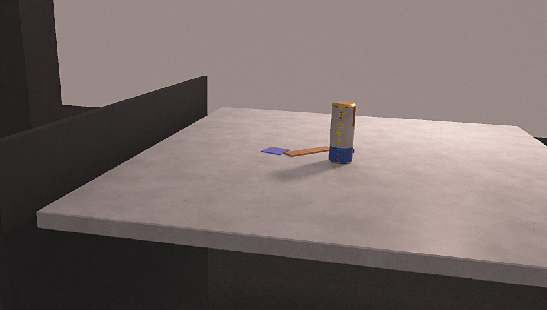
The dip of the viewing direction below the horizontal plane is 15°.
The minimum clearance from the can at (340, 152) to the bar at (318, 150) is 55 millimeters.
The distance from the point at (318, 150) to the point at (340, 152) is 114 millimeters.
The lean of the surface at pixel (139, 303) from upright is 0°.
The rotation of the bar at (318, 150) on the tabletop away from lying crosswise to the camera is 34°.
